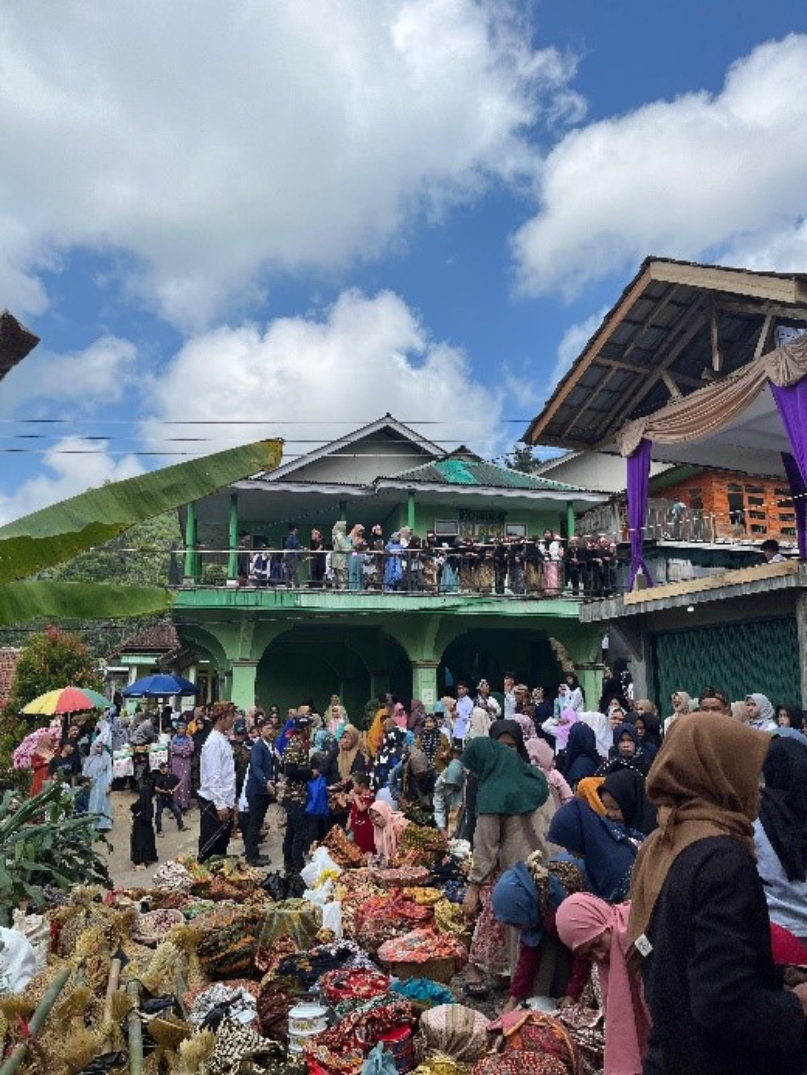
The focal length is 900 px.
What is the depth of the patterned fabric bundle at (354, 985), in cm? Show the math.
Endpoints: (319, 988), (389, 979)
True size ≈ 37.2 cm
Size in the image = √((389 − 319)² + (988 − 979)²) = 71 px
Depth = focal length × true size / size in the image = 900 × 37.2 / 71 = 471.5 cm
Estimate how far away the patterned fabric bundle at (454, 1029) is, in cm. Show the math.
Endpoints: (419, 1032), (488, 1032)
True size ≈ 31.5 cm
Size in the image = 488 − 419 = 69 px
Depth = focal length × true size / size in the image = 900 × 31.5 / 69 = 410.9 cm
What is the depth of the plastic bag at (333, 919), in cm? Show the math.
Endpoints: (333, 900), (335, 939)
True size ≈ 26.5 cm
Size in the image = √((335 − 333)² + (939 − 900)²) = 39 px
Depth = focal length × true size / size in the image = 900 × 26.5 / 39 = 611.5 cm
